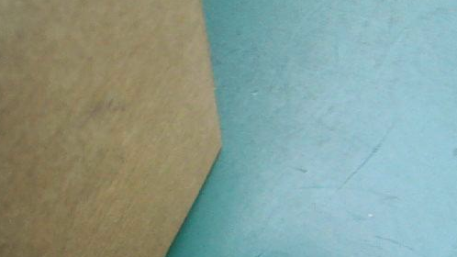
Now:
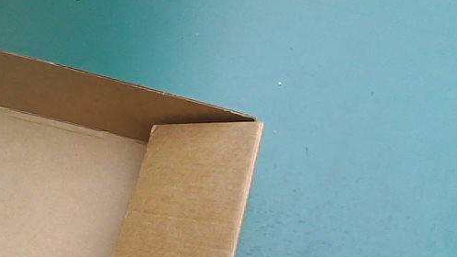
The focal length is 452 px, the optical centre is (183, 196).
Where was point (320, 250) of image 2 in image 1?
out of view
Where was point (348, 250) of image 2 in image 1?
out of view
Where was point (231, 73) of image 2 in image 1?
out of view
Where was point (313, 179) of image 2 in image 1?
out of view
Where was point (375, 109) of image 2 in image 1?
out of view
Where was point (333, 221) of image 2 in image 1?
out of view
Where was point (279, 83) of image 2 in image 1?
out of view
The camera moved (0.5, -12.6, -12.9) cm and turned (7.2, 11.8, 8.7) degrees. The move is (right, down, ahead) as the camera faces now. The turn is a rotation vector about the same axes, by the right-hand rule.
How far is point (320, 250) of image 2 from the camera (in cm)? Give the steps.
Match in image 1: out of view, so can't triangulate
Depth ≈ 39.8 cm
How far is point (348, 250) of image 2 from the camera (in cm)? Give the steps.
Match in image 1: out of view, so can't triangulate
Depth ≈ 39.8 cm
